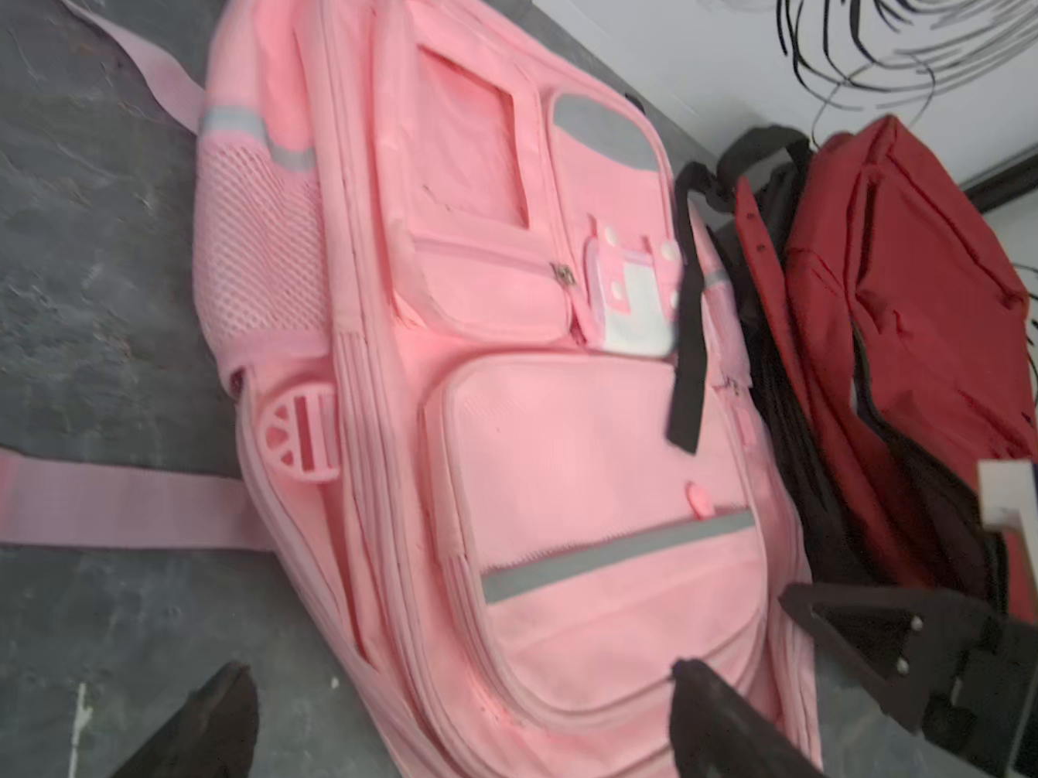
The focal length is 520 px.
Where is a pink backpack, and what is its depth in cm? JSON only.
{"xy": [441, 253], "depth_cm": 21.9}
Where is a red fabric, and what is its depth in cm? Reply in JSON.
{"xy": [899, 272], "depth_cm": 41.6}
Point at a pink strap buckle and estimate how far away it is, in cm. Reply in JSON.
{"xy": [296, 427], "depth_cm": 17.7}
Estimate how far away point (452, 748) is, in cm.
16.9
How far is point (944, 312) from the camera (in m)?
0.435
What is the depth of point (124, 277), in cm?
20.5
